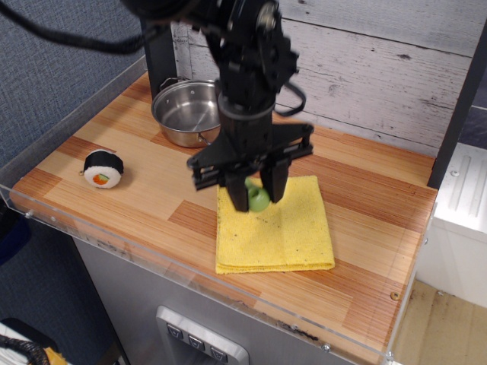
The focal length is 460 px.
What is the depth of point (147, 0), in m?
0.19
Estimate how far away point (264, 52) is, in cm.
27.1
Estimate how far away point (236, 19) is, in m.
0.23
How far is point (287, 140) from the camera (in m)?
0.36
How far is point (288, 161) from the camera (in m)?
0.36
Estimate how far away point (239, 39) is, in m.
0.25
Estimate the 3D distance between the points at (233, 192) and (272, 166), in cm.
3.7
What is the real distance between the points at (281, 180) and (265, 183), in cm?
3.2
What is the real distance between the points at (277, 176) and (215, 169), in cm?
5.0
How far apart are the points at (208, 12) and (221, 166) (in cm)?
15.1
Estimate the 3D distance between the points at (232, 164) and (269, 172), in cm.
3.9
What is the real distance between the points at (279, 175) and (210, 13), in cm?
17.1
